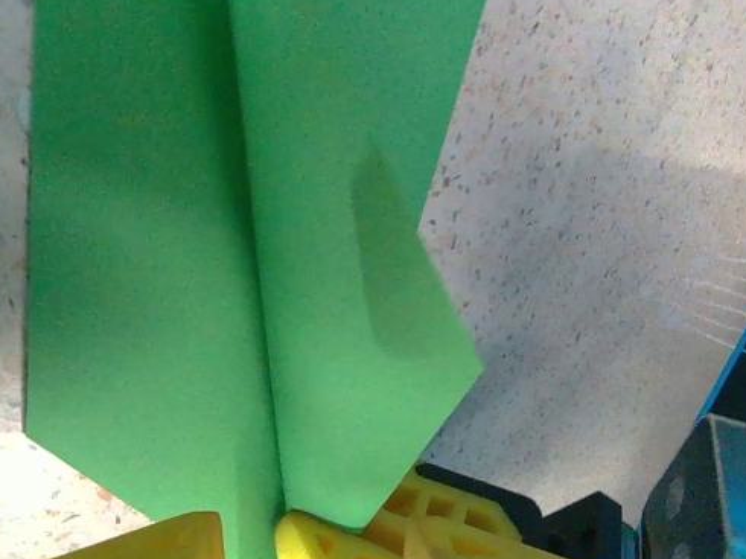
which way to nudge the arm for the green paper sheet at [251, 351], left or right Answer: Left
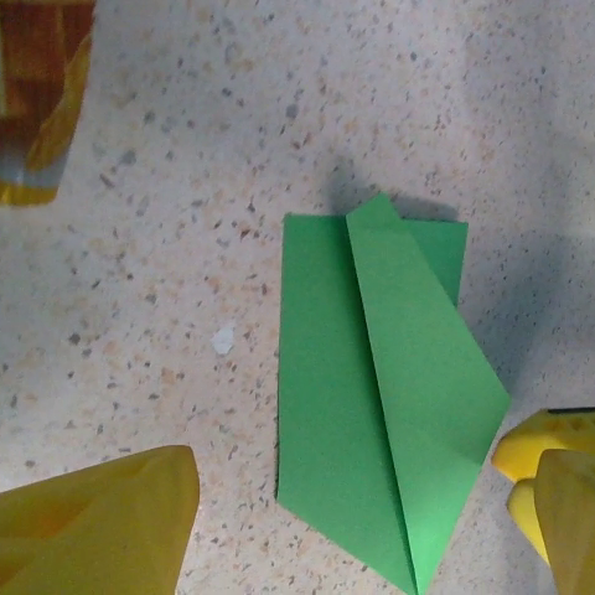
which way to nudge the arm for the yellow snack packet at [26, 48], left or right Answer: Left
